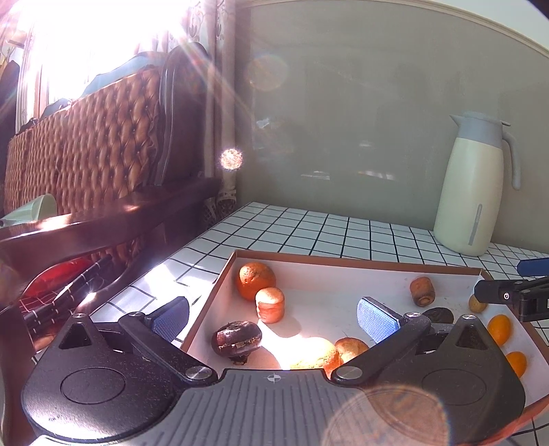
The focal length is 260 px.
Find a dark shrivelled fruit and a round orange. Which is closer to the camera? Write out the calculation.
Dark shrivelled fruit: pixel (237, 338), depth ≈ 18.8 cm
Round orange: pixel (256, 280), depth ≈ 26.2 cm
Compare the depths: 18.8 < 26.2
Closer: dark shrivelled fruit
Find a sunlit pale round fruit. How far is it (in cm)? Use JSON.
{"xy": [314, 353], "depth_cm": 17.6}
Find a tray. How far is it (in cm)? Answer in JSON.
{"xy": [360, 265], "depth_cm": 28.2}
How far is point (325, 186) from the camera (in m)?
0.591
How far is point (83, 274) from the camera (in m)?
0.426
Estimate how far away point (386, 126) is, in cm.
49.3
